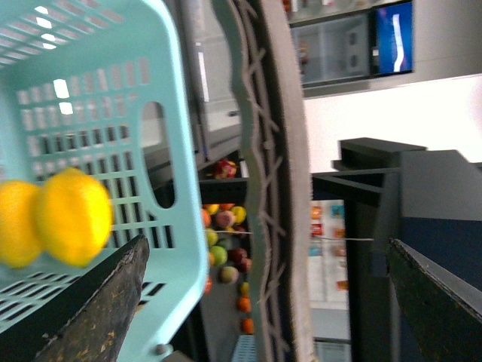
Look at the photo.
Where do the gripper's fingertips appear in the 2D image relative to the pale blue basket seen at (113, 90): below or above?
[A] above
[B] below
[B] below
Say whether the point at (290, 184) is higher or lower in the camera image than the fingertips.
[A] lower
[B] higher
[B] higher
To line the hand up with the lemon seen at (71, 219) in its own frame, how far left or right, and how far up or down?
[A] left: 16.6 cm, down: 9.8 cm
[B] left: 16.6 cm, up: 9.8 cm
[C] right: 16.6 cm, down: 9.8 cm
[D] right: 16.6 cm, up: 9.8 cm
[A] left: 16.6 cm, down: 9.8 cm
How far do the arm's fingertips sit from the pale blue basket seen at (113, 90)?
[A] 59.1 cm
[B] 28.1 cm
[B] 28.1 cm
